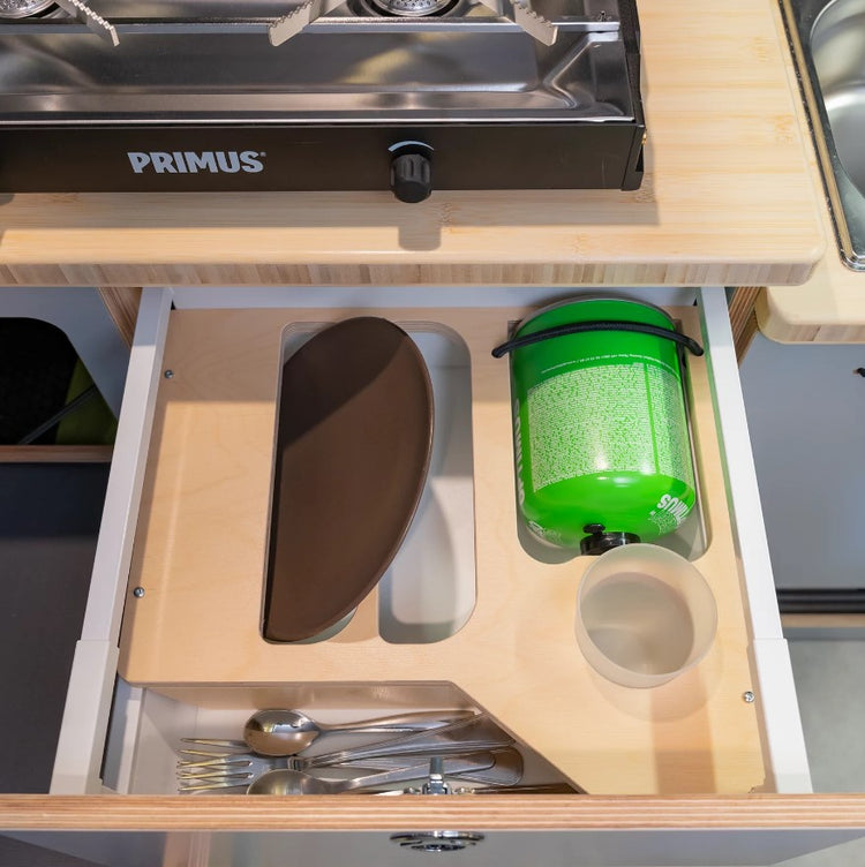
(1) Which is further off, point (x=233, y=152) or the fork located at (x=393, y=746)?
Solution: It's the fork located at (x=393, y=746).
(2) Say the depth of the spoon located at (x=339, y=786). Round it.
Solution: Roughly 85 cm from the viewpoint.
(3) Say how far the translucent plastic cup located at (x=644, y=616) is from the green gas canister located at (x=601, y=422). Round it.
Solution: Roughly 12 cm.
(4) Depth estimate for the translucent plastic cup, please. Round it.
Solution: Depth: 83 cm.
(5) Find the depth of the green gas canister. Round it.
Solution: I'd estimate 79 cm.
(6) How far does the camera sit from point (x=371, y=437)? Round it.
Solution: About 84 cm from the camera.
